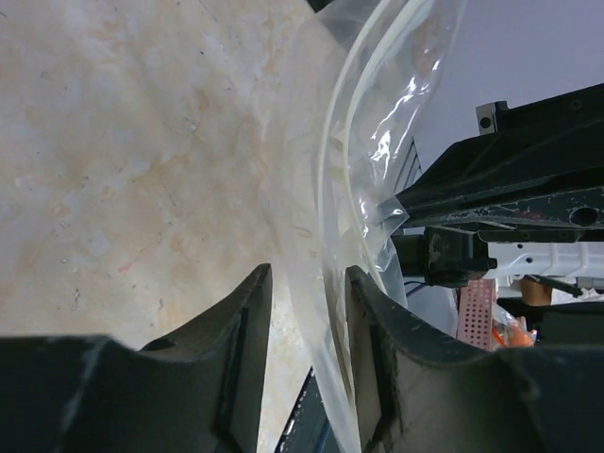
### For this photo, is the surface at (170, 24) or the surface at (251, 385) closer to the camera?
The surface at (251, 385)

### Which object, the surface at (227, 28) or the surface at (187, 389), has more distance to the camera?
The surface at (227, 28)

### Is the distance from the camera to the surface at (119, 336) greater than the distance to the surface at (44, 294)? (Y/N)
Y

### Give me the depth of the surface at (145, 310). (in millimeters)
230 millimeters

